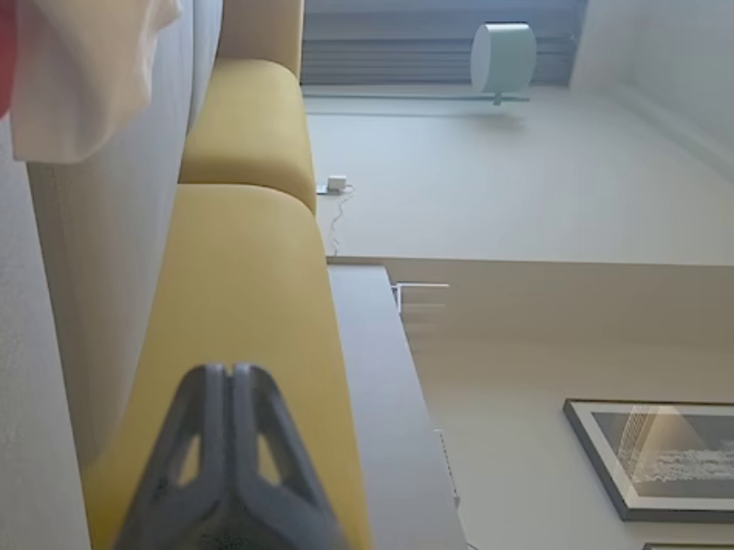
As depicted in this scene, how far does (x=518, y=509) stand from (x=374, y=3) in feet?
7.689

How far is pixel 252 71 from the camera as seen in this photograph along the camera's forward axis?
2.367 metres

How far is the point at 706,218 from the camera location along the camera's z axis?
2.521 m

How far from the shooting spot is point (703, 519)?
1770mm

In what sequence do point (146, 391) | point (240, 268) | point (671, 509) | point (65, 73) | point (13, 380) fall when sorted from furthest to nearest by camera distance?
point (671, 509) > point (240, 268) > point (146, 391) > point (13, 380) > point (65, 73)

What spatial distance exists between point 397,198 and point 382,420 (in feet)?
3.234

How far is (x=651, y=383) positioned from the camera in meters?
2.177

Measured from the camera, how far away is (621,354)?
2274 millimetres

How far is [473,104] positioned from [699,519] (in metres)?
1.971

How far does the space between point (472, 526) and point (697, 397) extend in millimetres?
828

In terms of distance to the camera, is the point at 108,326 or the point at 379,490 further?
the point at 379,490

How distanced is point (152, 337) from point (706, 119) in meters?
2.724

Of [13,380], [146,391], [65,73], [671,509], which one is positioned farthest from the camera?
[671,509]

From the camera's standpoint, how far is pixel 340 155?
262.3cm

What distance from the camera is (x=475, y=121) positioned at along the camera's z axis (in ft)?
10.037

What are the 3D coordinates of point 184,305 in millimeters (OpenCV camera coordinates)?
(-293, 48, 1188)

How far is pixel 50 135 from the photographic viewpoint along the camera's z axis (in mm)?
213

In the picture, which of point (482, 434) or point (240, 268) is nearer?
point (240, 268)

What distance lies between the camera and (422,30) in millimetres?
3395

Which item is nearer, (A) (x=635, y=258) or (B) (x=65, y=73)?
(B) (x=65, y=73)

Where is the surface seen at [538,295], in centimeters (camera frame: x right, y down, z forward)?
(45.3, 5.5, 217.9)

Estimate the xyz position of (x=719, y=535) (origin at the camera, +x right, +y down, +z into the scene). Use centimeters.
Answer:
(72.9, 54.8, 173.9)

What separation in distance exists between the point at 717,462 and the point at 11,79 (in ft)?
6.604
